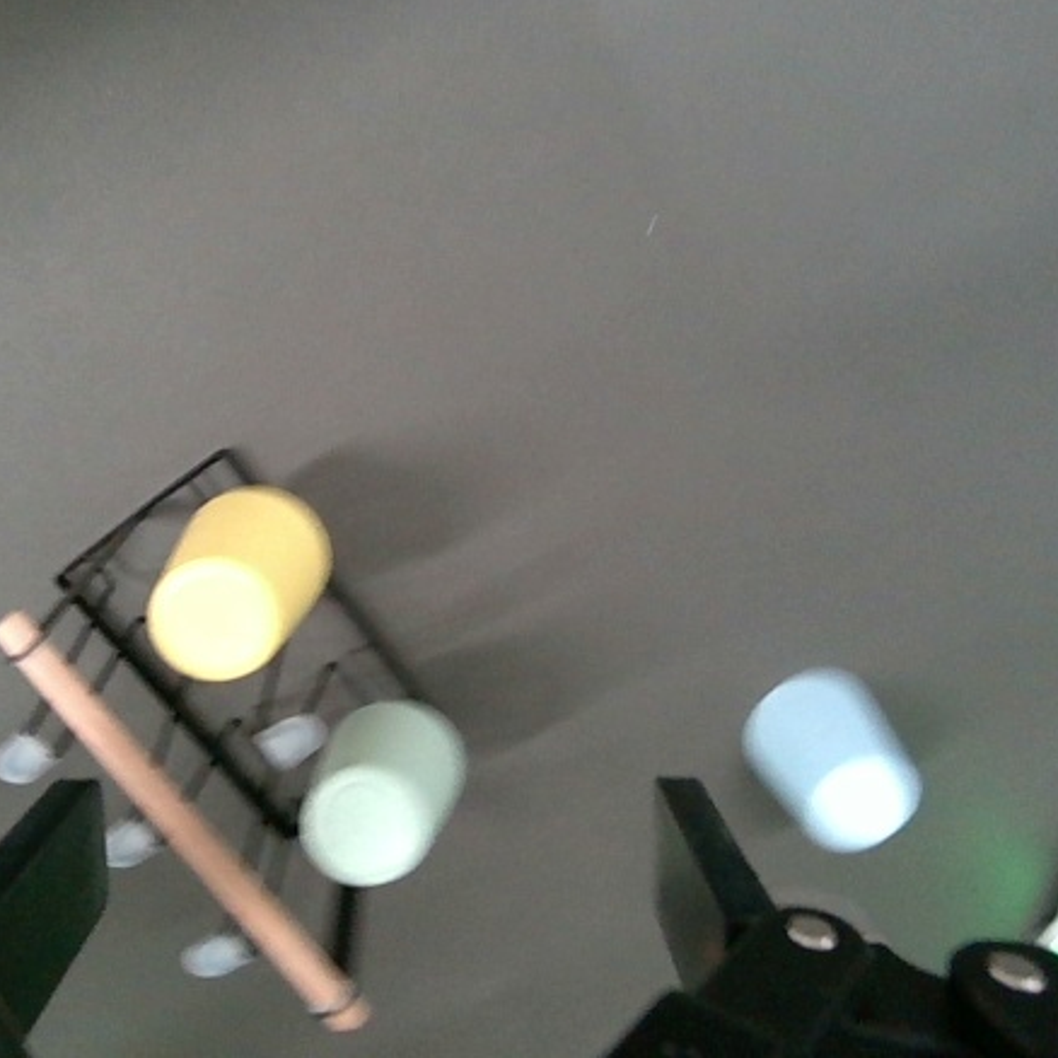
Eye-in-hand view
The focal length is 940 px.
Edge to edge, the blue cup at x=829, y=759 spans 0.078 m.
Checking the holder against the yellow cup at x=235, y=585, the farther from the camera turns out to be the holder.
